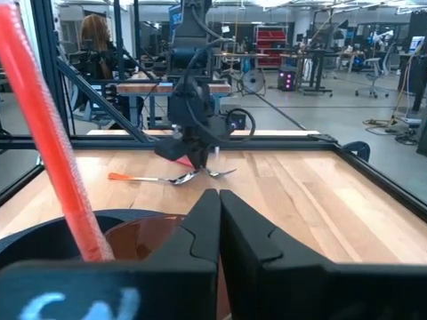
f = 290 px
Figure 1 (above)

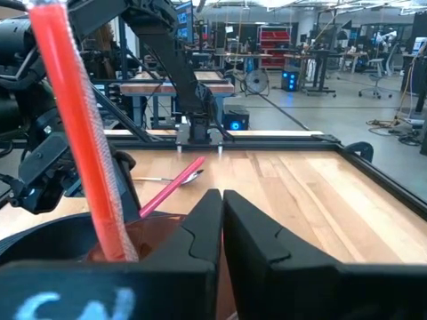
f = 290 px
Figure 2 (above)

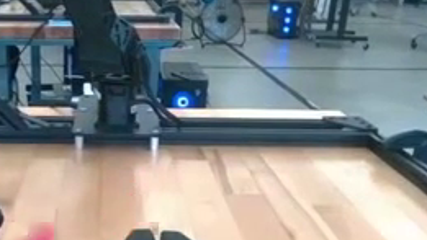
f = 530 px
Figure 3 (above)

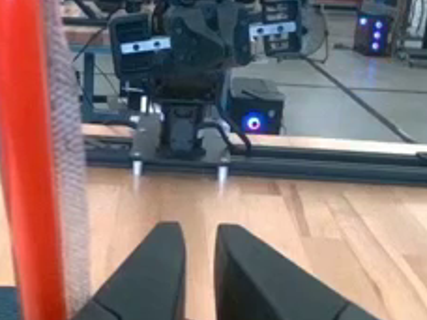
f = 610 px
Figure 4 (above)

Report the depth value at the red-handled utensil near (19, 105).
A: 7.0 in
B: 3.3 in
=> B
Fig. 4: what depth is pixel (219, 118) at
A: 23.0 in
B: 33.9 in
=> B
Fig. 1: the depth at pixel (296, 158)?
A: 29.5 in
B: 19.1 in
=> A
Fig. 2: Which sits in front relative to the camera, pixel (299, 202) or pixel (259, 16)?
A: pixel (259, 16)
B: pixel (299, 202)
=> B
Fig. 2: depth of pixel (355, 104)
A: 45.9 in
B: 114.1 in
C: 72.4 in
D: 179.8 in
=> D
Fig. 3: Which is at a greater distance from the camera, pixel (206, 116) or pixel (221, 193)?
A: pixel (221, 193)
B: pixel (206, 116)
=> B
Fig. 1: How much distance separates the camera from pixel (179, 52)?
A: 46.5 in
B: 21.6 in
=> B
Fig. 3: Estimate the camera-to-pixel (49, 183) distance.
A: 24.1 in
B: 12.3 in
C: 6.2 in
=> A
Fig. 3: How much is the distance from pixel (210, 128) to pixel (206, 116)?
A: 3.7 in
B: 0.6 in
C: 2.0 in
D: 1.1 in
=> C
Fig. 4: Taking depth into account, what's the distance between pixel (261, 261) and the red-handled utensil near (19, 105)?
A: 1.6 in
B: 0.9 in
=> A
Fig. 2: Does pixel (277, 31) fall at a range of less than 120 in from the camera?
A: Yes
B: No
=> B
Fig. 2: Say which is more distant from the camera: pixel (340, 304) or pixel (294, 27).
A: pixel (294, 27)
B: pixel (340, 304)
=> A
